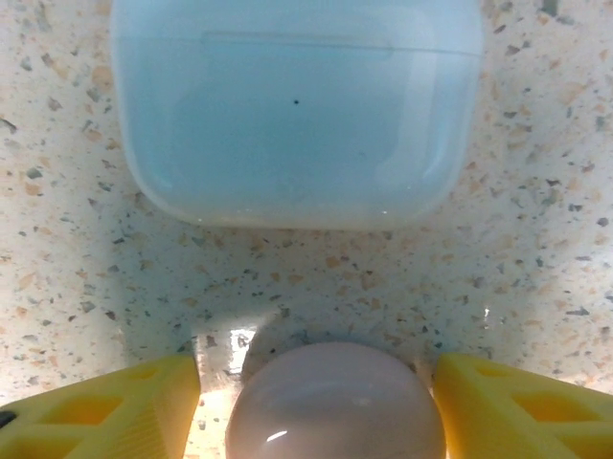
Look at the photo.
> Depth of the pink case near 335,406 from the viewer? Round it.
3 in
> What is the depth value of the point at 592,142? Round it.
3 in
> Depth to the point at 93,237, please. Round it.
3 in
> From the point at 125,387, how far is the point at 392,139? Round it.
3 in
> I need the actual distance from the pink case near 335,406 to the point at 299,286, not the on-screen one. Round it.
1 in
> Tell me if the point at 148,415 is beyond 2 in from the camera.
yes
